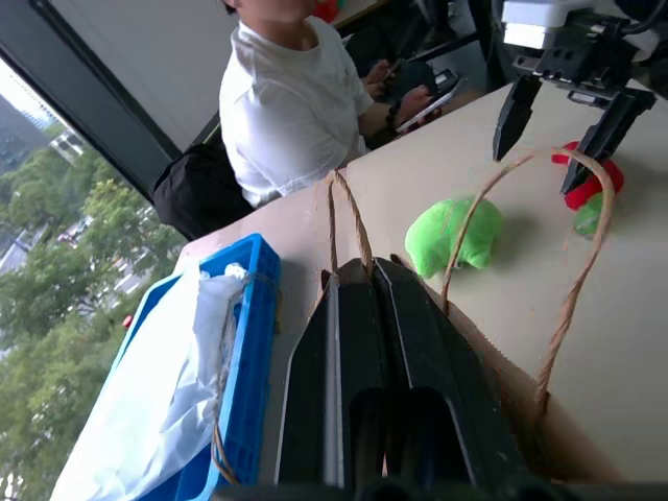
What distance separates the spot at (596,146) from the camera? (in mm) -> It's roughly 304 millimeters from the lens.
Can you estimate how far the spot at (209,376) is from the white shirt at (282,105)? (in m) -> Looks like 0.538 meters.
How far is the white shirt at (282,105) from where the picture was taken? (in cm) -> About 74.6 centimeters from the camera.
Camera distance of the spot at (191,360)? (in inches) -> Estimated at 14.6 inches.
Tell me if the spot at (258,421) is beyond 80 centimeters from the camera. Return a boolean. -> false
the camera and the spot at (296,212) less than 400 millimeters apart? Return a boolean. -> false
